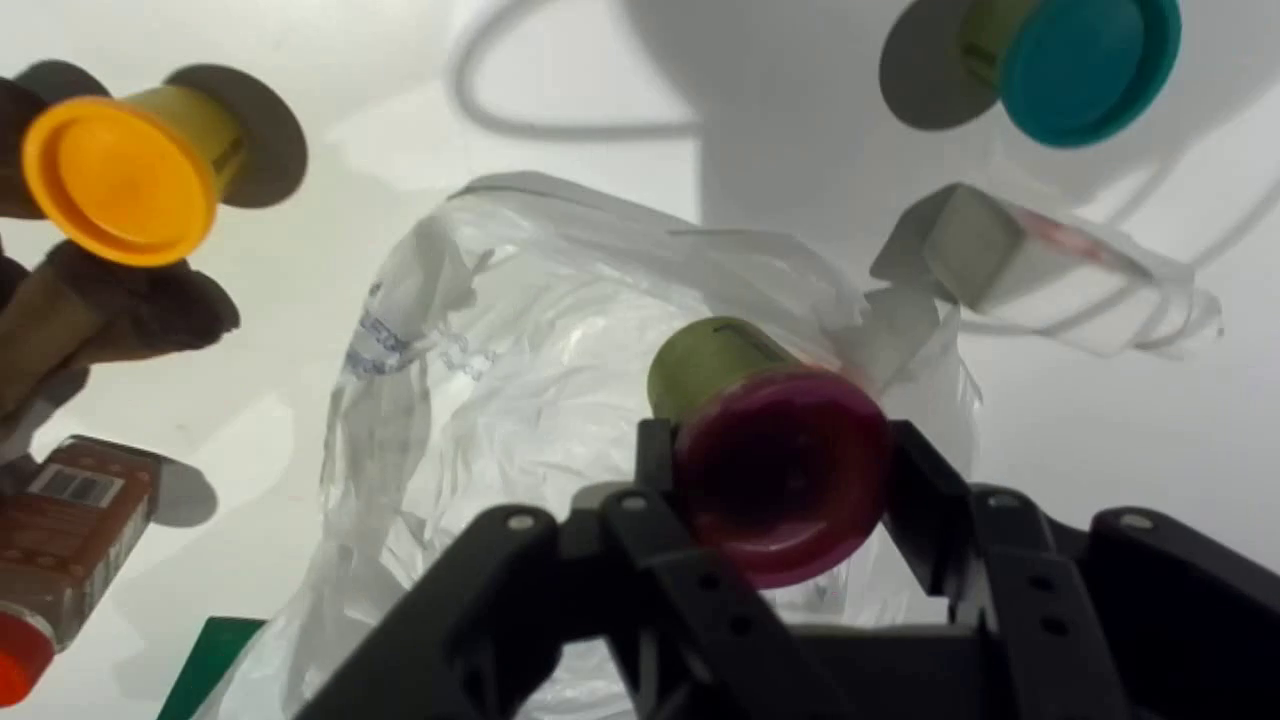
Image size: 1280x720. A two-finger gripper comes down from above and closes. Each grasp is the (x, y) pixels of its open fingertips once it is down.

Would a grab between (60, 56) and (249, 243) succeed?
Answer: Yes

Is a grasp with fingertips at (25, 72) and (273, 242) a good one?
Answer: Yes

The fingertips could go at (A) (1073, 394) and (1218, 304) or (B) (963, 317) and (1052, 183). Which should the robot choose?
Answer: B

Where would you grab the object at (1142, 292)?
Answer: [[1035, 337], [1126, 221]]

